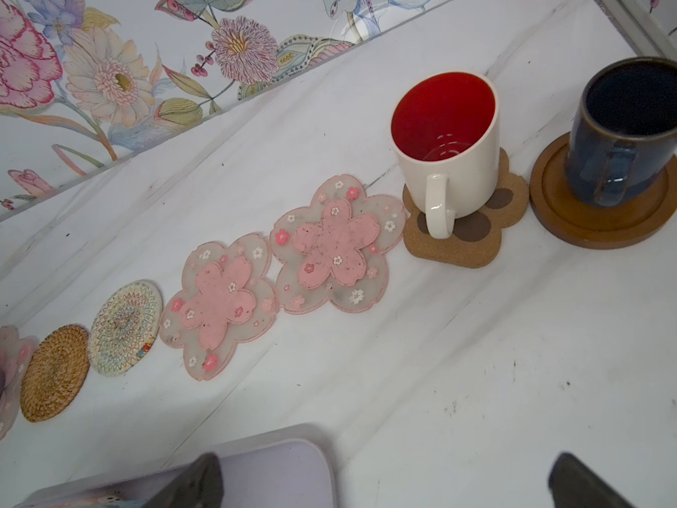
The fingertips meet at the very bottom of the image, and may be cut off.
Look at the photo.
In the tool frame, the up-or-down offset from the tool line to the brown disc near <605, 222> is 0.8 centimetres up.
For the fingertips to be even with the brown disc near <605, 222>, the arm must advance 19.2 centimetres.
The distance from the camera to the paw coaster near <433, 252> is 30.6 centimetres.
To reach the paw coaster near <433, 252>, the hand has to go right.
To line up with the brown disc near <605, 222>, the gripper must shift right.
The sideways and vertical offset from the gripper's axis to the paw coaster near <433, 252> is 5.0 centimetres right and 2.7 centimetres down.
